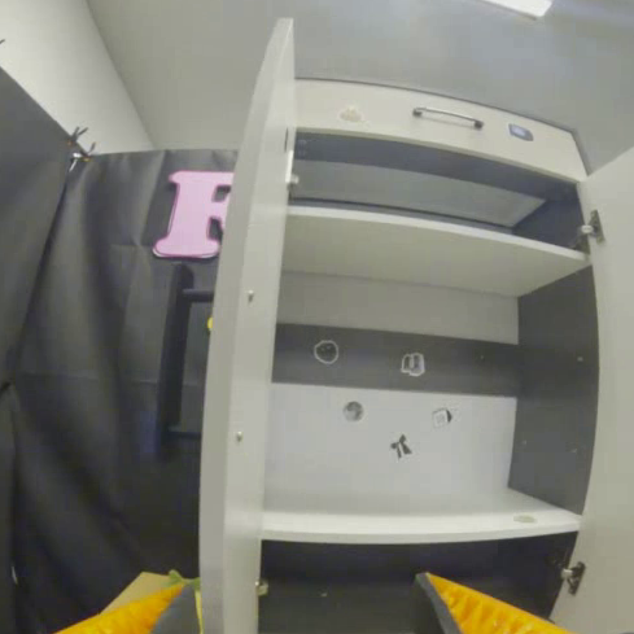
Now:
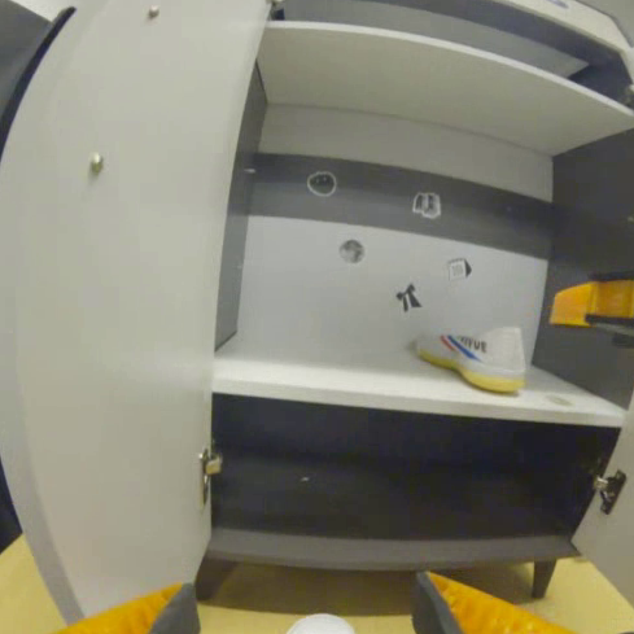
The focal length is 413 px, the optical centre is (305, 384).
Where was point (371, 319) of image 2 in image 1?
[373, 469]
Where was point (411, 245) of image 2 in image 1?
[401, 401]
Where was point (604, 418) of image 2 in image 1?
[563, 526]
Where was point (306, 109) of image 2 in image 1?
[310, 277]
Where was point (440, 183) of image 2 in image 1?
[423, 342]
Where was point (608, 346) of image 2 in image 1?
[571, 462]
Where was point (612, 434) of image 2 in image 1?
[571, 537]
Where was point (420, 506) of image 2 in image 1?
hidden
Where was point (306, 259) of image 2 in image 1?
[317, 422]
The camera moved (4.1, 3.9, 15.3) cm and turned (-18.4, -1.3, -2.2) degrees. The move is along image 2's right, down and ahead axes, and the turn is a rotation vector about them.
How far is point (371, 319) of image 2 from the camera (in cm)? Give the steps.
In image 1: (373, 469)
Lens distortion: too large to triangulate
Depth ~ 63.7 cm
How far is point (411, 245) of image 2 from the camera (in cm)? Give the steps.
In image 1: (401, 401)
Lens distortion: too large to triangulate
Depth ~ 59.2 cm
